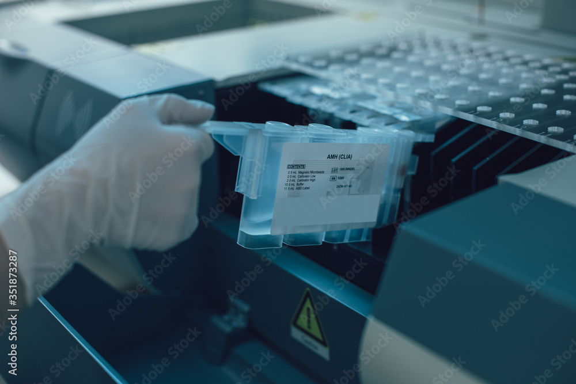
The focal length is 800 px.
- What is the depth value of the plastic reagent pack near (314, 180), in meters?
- About 0.449 m.
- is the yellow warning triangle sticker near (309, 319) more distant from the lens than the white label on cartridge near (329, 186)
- Yes.
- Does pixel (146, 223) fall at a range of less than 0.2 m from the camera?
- No.
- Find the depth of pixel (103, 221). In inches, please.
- About 20.2 in.
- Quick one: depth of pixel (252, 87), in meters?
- About 0.625 m.
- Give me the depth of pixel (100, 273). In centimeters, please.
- About 64.0 cm.
